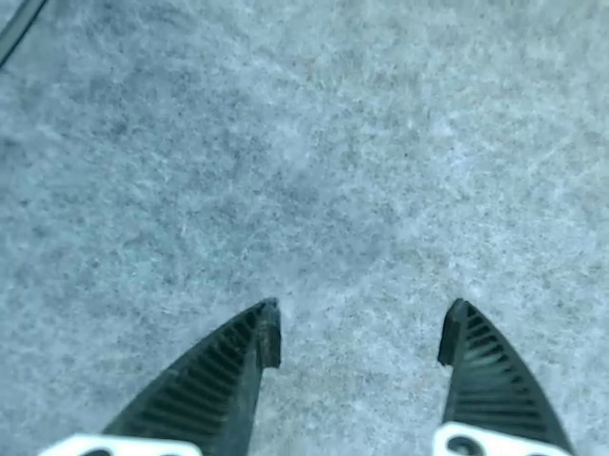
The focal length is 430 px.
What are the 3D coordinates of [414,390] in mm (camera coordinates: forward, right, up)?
(146, 33, -55)

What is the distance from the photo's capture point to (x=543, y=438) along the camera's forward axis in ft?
0.237

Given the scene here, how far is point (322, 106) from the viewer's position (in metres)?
0.145

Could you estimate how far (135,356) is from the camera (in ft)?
0.456

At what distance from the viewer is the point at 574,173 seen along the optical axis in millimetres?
152

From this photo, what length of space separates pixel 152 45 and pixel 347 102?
0.067 meters

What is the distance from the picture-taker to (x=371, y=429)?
14.4 cm

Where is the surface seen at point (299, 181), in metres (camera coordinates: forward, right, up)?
(0.144, -0.006, 0.016)

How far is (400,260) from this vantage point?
0.478 feet

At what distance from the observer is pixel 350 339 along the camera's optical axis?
14.4 cm

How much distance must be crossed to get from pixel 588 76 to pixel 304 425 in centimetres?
15.7

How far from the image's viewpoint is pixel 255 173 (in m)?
0.143

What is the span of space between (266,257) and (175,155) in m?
0.045

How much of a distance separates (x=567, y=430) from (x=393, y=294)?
78mm

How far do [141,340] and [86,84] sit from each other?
3.35 inches

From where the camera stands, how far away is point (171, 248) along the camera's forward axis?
141mm

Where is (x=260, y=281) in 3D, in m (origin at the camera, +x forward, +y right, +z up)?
(0.143, -0.019, -0.018)

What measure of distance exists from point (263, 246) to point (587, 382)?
12.3 cm
